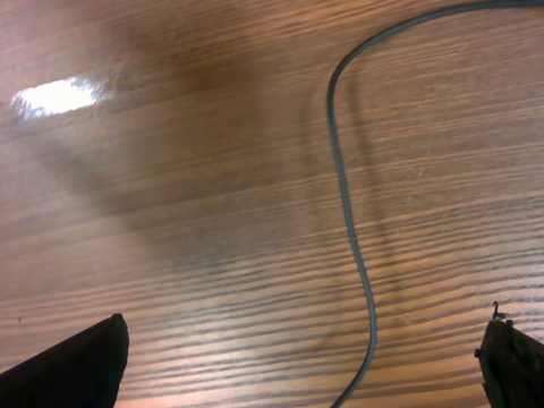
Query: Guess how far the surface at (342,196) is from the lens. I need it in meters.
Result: 0.228
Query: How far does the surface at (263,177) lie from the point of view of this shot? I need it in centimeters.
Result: 23.5
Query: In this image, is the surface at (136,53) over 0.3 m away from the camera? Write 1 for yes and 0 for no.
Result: 0
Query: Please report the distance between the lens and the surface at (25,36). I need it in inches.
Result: 9.6
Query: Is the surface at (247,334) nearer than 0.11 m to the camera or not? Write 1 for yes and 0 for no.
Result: 0
